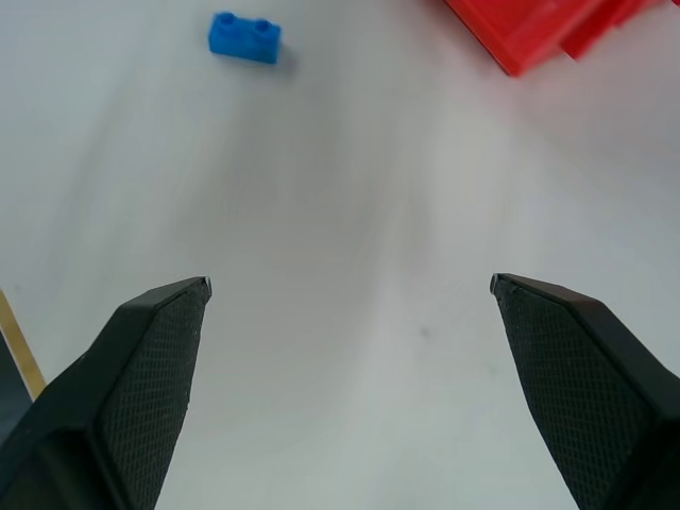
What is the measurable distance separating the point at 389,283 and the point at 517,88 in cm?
12.8

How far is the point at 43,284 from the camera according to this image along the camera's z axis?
0.549ft

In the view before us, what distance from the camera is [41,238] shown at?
0.173 meters

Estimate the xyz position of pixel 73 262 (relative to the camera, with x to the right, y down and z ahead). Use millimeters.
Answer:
(-107, 4, 171)

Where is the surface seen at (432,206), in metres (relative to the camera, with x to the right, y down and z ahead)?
(0.045, -0.021, 0.192)

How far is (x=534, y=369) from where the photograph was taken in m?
0.083

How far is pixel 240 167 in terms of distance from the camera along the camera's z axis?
191 millimetres

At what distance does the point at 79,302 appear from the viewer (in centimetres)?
16.6

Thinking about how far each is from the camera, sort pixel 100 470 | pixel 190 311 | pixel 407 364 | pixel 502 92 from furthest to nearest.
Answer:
pixel 502 92 > pixel 407 364 > pixel 190 311 > pixel 100 470

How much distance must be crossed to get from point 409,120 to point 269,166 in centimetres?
7.3

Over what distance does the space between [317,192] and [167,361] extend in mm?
126

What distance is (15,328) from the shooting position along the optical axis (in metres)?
0.149

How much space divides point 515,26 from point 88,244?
0.669 ft

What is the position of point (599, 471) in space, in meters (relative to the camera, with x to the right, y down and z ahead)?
(0.041, 0.034, 0.064)

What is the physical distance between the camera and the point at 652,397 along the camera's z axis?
57 mm

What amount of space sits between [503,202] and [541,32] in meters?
0.072

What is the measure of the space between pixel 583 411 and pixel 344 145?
15.7 cm

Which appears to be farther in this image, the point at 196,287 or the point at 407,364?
the point at 407,364

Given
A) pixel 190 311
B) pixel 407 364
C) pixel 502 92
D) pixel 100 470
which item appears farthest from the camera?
pixel 502 92

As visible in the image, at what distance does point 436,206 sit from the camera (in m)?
0.192

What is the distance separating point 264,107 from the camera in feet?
0.664

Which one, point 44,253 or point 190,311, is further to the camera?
point 44,253
